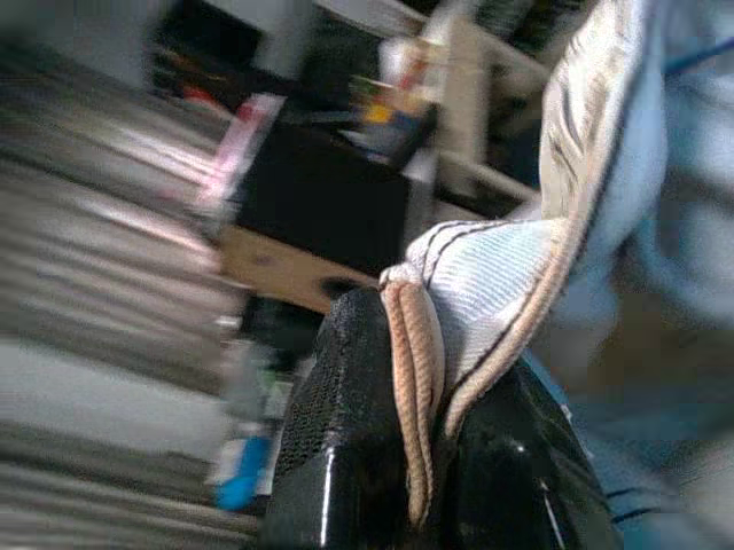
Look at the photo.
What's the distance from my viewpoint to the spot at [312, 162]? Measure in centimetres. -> 91.6 centimetres
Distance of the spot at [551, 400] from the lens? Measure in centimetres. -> 6.2 centimetres
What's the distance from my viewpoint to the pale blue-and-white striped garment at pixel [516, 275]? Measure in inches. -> 2.7 inches
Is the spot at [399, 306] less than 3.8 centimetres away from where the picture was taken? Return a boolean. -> false
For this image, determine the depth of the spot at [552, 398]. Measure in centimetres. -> 6.3 centimetres
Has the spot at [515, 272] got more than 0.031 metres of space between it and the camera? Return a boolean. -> true
